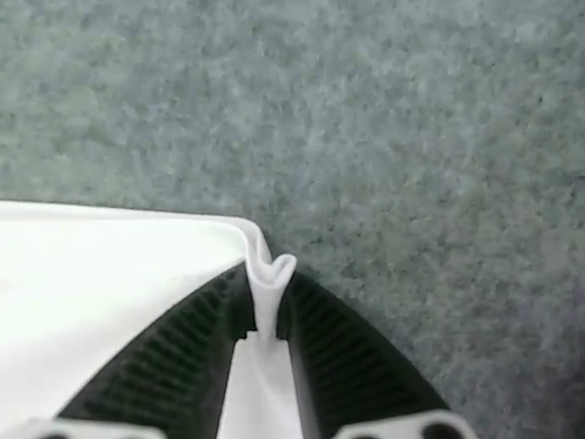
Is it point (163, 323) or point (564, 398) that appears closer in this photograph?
point (163, 323)

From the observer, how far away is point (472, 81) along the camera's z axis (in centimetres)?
11.9

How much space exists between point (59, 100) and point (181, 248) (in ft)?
0.153

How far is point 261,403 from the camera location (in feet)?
0.412

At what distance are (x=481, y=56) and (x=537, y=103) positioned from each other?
0.061ft

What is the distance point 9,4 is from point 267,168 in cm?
7.2

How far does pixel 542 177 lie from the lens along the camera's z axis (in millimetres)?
123

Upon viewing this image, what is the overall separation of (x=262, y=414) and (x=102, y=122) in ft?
0.276

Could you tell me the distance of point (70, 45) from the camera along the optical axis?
0.116 metres

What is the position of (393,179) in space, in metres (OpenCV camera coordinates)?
(0.026, -0.010, 0.122)

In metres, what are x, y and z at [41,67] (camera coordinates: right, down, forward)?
(-0.060, -0.037, 0.116)

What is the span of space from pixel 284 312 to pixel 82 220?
0.182 ft

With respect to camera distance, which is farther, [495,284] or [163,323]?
[495,284]

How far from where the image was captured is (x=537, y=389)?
0.131 metres

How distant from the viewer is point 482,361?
130 millimetres

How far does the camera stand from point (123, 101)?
0.387ft

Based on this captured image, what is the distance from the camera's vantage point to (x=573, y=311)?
0.422 feet

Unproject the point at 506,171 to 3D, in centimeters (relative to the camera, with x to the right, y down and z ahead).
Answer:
(5.4, -1.2, 12.3)

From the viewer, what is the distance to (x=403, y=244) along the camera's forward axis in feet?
0.410

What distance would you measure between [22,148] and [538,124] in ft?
0.421
